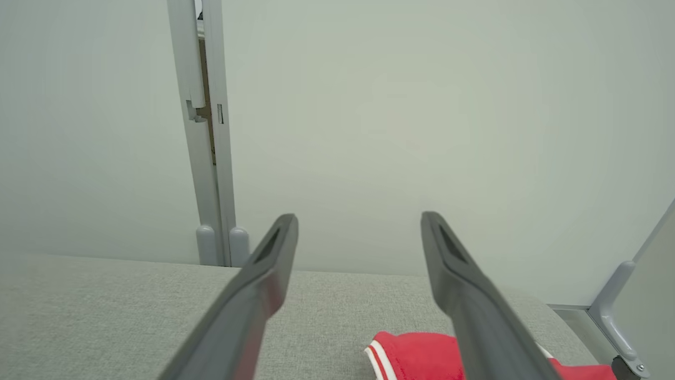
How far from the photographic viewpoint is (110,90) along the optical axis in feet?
1.757

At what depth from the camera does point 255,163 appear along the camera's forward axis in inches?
23.81

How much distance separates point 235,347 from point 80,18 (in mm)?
644

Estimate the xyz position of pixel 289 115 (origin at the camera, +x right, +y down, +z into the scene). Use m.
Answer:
(-0.086, -0.135, 0.563)

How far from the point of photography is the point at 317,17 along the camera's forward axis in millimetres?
492

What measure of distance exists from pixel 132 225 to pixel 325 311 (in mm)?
535

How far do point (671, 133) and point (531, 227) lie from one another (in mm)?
337

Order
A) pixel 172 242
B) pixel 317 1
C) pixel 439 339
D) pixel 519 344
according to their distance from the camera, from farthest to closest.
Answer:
pixel 172 242 → pixel 317 1 → pixel 439 339 → pixel 519 344

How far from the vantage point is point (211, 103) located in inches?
21.64

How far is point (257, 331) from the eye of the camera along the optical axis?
7.4cm

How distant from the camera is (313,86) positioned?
54.1 centimetres

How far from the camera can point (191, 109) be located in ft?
1.823

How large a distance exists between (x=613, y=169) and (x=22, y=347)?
3.169 ft

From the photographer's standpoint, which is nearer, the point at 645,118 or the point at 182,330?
the point at 182,330

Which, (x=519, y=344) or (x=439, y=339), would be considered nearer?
(x=519, y=344)

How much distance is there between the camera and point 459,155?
0.606 m

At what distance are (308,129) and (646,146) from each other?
2.304 feet

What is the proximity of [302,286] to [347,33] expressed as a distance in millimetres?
399

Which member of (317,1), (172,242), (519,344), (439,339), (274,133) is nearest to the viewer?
(519,344)

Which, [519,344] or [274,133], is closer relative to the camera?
[519,344]

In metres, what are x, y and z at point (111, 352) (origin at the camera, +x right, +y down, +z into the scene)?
(-0.202, 0.145, 0.270)

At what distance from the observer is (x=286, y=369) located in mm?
274

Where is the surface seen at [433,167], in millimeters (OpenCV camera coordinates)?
(193, -46, 616)
